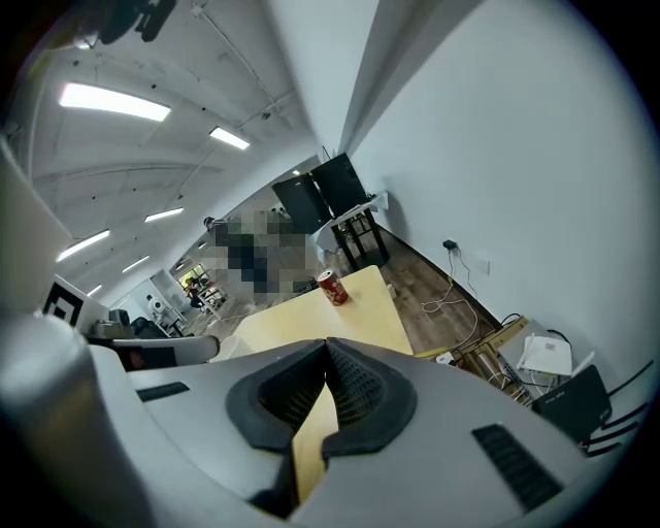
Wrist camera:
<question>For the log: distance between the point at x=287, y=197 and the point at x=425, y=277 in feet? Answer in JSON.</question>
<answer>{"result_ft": 4.3}</answer>
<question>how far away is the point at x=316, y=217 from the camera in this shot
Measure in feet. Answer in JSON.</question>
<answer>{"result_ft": 4.1}</answer>
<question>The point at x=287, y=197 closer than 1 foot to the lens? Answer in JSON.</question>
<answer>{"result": false}</answer>
